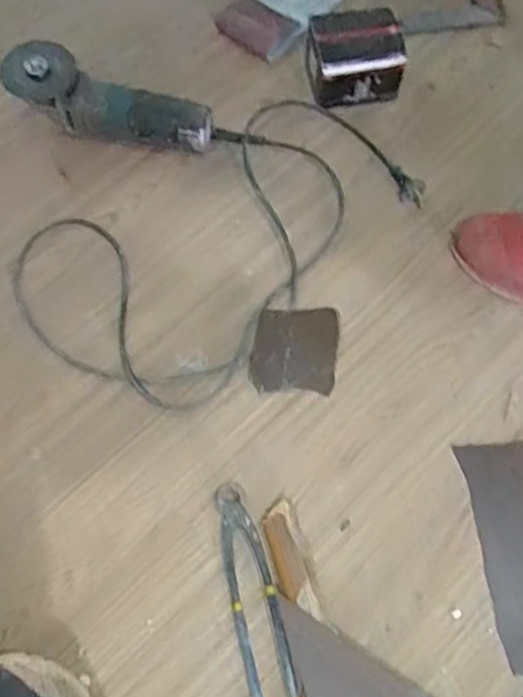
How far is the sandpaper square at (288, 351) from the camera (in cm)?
76.5
